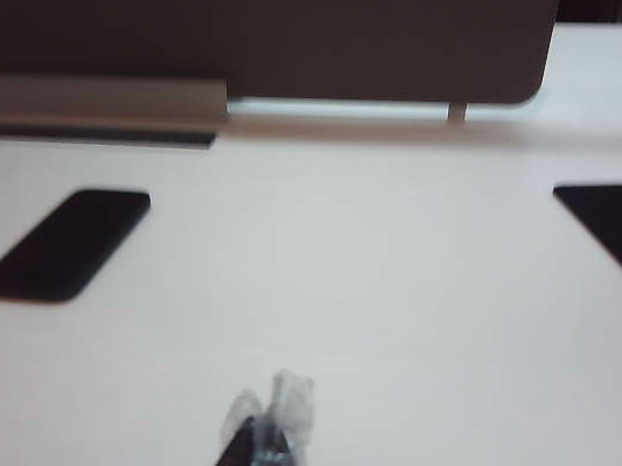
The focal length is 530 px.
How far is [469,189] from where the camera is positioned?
1.849 feet

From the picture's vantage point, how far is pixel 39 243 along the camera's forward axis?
0.46 meters

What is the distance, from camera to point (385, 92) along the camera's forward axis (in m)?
0.72

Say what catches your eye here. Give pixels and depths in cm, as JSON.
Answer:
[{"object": "black phone", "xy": [64, 243], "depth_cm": 45.4}]

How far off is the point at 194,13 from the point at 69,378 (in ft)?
1.71

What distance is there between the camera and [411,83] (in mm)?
713

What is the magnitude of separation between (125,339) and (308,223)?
201 mm

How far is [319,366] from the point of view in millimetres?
349

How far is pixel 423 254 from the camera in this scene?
45.9 centimetres

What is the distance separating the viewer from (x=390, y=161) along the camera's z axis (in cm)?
62.9

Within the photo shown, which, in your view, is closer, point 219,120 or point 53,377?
point 53,377

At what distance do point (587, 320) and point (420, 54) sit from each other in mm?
429

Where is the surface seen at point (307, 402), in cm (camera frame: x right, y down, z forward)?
(-0.2, 10.2, 32.4)

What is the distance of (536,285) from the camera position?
42.1 centimetres

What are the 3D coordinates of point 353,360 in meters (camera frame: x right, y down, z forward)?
(0.028, 0.084, 0.354)

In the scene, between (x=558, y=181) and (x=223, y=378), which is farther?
(x=558, y=181)

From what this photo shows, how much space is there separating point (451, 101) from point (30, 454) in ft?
2.05

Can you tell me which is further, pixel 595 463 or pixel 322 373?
pixel 322 373
